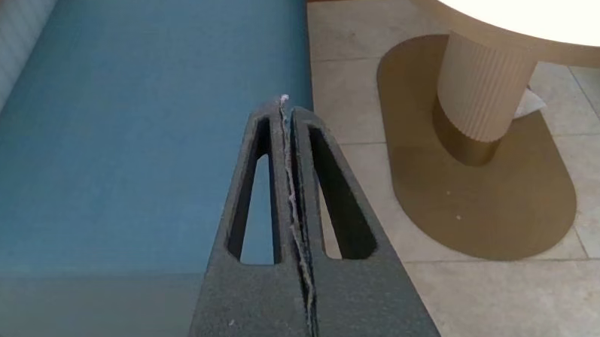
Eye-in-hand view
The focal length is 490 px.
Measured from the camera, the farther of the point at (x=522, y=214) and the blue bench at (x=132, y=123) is the point at (x=522, y=214).
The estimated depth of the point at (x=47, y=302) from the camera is 64.6 centimeters.
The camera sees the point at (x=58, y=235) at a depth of 60.7 centimeters.
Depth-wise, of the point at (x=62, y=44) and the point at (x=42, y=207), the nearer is the point at (x=42, y=207).
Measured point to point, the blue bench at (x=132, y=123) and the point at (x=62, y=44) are 28.1 centimeters apart.
